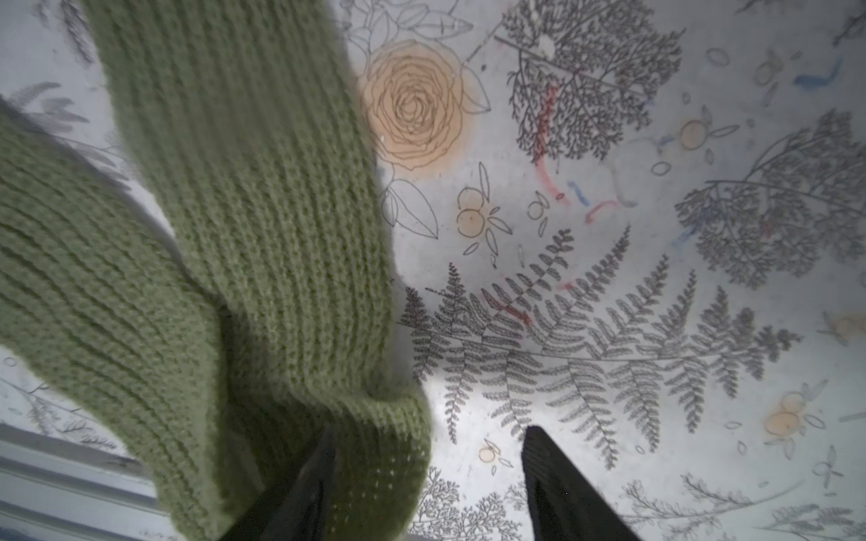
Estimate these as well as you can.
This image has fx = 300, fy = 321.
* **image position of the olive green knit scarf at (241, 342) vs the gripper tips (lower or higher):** higher
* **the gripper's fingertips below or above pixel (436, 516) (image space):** above
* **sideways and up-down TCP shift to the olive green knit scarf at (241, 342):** 8 cm left, 1 cm up
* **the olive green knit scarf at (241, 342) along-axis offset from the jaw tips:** 3 cm
